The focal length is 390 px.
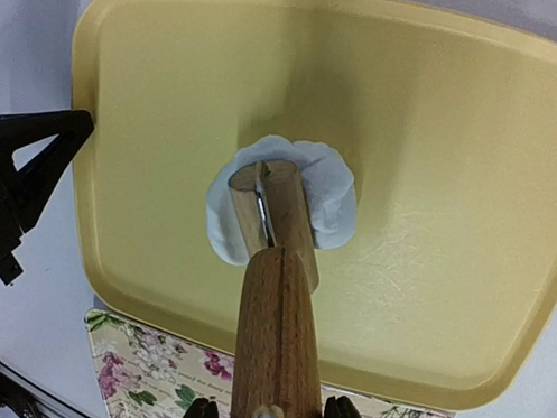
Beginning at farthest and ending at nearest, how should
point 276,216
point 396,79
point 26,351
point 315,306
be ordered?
point 26,351 → point 315,306 → point 396,79 → point 276,216

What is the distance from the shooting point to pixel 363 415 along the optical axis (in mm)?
245

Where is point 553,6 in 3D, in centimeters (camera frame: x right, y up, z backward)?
(13.2, 9.8, -13.5)

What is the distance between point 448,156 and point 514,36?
69mm

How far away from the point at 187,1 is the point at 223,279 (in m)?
0.167

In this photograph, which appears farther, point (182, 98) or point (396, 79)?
point (182, 98)

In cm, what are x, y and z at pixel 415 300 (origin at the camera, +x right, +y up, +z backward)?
(7.8, -5.2, -20.6)

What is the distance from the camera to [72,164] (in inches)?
9.86

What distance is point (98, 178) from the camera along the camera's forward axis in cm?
24.5

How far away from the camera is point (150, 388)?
30.5 cm

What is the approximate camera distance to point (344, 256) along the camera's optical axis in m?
0.210

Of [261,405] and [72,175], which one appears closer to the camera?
[261,405]

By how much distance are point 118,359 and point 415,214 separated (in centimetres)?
27.8

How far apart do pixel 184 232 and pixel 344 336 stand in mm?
119

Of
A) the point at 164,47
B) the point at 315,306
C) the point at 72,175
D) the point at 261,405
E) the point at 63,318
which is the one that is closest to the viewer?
the point at 261,405

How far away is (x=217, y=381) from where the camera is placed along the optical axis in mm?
274

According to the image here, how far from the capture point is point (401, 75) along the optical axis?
170mm

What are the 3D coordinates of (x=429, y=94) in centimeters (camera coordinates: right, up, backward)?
(7.2, 5.5, -16.9)

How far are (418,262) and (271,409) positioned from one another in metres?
0.146

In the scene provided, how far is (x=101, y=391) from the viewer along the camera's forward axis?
1.033 ft

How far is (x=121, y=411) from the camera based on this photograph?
336mm

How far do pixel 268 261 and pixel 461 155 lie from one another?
0.374 ft

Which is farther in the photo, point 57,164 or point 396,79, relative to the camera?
point 57,164
